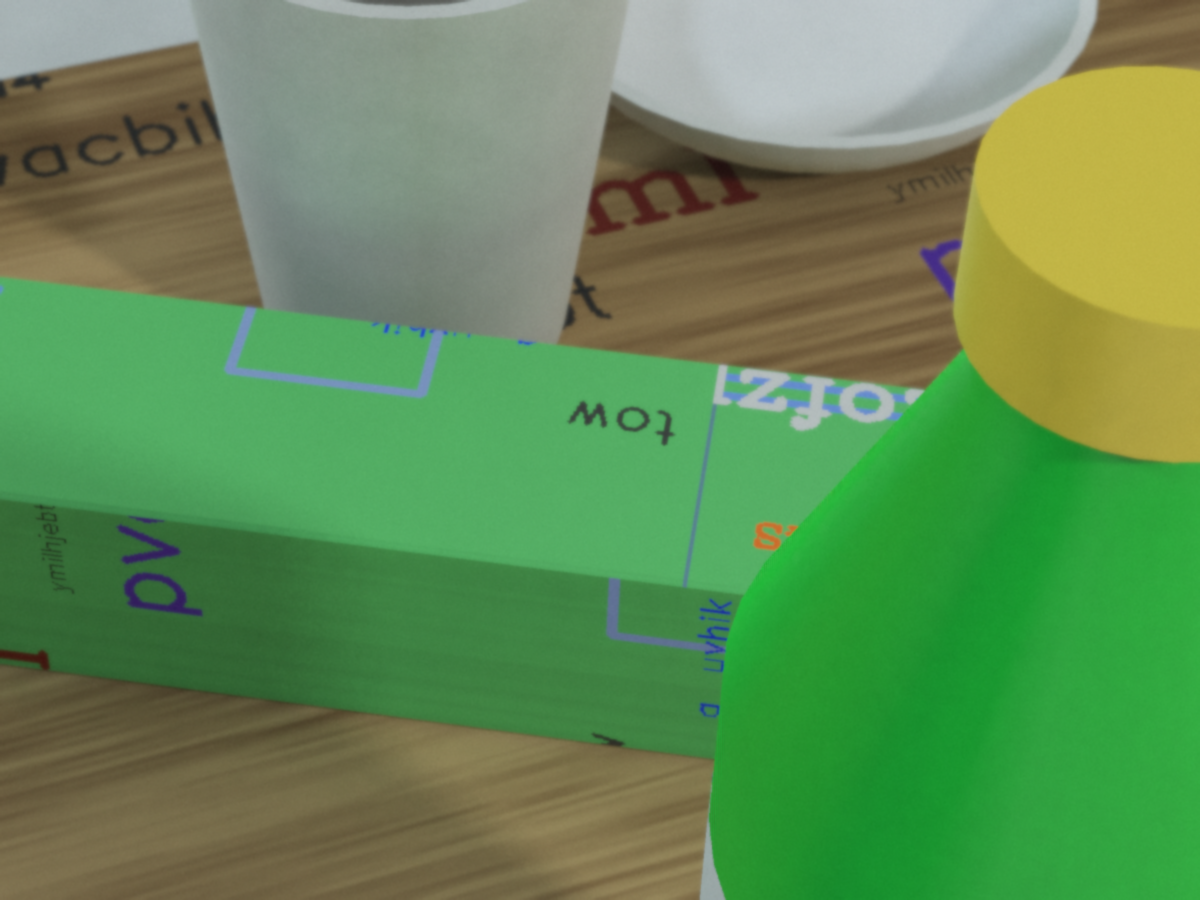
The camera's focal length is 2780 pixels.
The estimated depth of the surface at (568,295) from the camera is 18.3 inches.
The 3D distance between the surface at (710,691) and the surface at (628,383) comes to 1.9 inches.
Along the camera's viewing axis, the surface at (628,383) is 16.0 inches out.
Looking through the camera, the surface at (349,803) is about 15.7 inches away.
